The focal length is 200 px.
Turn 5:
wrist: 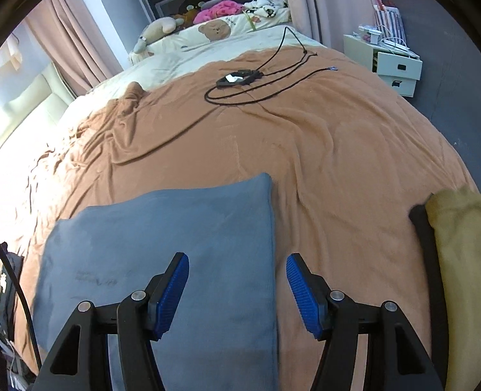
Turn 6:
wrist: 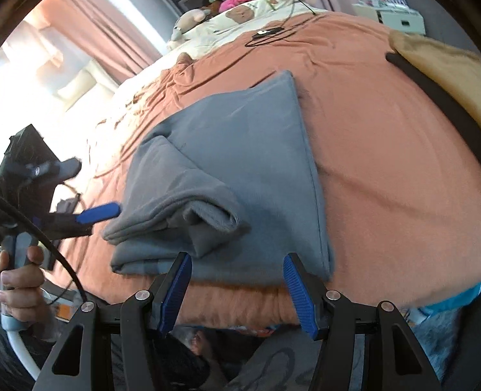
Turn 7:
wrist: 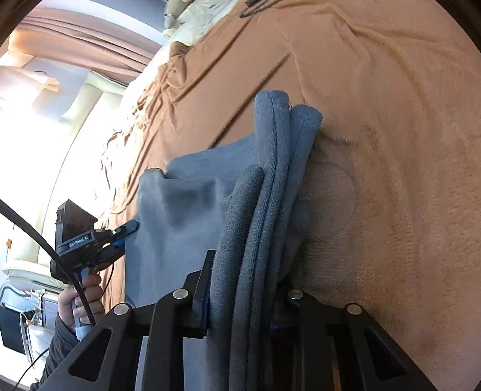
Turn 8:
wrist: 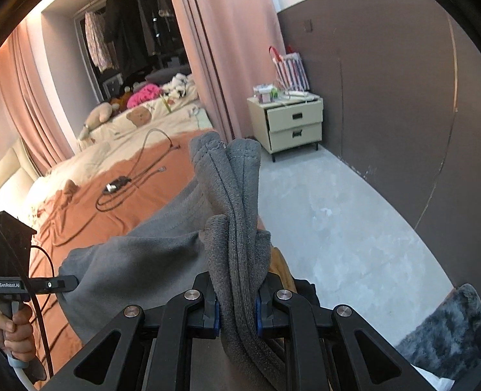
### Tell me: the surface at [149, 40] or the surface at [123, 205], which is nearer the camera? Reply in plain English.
Closer: the surface at [123, 205]

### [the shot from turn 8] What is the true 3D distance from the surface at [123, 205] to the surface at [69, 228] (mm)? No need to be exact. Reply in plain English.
It comes to 197 millimetres.

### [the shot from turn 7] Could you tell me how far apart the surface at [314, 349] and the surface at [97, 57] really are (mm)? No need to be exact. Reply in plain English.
roughly 1963 millimetres

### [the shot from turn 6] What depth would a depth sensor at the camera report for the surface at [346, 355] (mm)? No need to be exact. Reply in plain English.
Around 39 millimetres.

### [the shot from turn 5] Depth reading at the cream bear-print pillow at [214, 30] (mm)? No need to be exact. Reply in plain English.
About 1076 millimetres from the camera.

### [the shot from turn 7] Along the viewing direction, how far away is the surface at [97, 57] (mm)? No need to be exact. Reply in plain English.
Roughly 1064 millimetres.

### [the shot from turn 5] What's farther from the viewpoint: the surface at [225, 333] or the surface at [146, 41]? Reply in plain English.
The surface at [146, 41] is the more distant one.

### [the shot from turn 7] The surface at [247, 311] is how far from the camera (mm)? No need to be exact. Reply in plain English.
It's about 73 millimetres away.

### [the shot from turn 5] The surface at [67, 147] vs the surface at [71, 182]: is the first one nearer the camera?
no

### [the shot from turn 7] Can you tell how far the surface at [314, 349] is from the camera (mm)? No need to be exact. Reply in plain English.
45 millimetres.

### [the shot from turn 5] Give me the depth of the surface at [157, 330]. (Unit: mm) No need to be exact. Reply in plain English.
Approximately 57 millimetres.

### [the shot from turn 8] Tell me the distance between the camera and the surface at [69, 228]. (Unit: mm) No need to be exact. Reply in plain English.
400 millimetres.

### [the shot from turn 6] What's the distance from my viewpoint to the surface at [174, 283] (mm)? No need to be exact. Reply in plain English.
Approximately 76 millimetres.

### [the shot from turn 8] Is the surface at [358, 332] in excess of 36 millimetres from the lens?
yes

